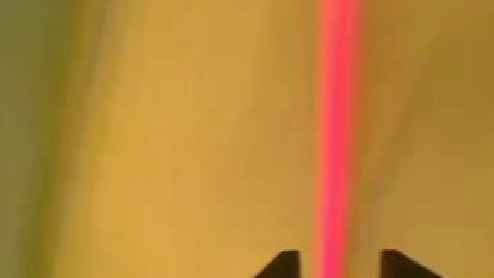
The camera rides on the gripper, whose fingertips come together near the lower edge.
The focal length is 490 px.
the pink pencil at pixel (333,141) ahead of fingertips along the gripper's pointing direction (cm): 5.7
